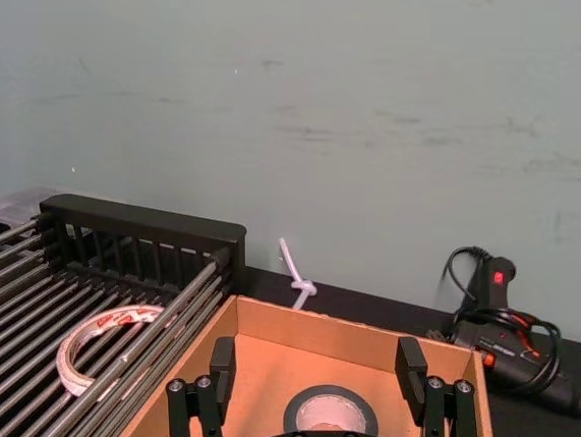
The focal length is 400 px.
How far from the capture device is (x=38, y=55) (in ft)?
1.551

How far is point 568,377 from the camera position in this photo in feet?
0.916

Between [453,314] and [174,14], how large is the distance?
0.395 metres

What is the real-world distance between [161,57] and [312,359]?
12.90 inches

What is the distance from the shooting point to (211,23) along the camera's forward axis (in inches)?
14.93

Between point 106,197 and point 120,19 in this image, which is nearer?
point 120,19

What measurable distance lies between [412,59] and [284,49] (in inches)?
4.45

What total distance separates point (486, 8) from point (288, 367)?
0.314 m

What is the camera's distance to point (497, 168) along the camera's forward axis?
1.090 ft

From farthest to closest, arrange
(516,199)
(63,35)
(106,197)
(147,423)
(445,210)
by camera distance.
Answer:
(106,197) > (63,35) > (445,210) > (516,199) > (147,423)

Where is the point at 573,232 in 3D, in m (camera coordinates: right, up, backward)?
(0.239, -0.012, -0.329)

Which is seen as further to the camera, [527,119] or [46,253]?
[46,253]

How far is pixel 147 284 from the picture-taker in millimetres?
390

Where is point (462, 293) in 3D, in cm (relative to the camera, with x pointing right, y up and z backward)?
(16.8, -7.4, -38.4)

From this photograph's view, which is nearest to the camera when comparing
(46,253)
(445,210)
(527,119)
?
(527,119)

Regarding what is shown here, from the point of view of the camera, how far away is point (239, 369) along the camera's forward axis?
12.46 inches

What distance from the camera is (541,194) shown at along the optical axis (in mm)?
327

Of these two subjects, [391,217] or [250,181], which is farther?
[250,181]

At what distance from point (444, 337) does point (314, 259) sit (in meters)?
0.156

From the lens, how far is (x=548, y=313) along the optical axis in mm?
360

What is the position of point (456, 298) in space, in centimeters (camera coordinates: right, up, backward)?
(16.4, -8.0, -38.8)

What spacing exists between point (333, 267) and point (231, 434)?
206 millimetres

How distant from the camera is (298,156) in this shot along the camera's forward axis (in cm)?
39.5
